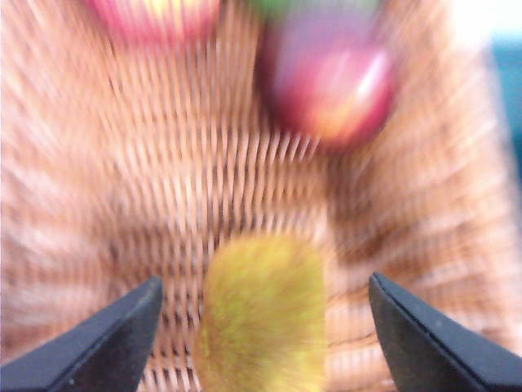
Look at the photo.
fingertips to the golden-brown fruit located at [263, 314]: 2 cm.
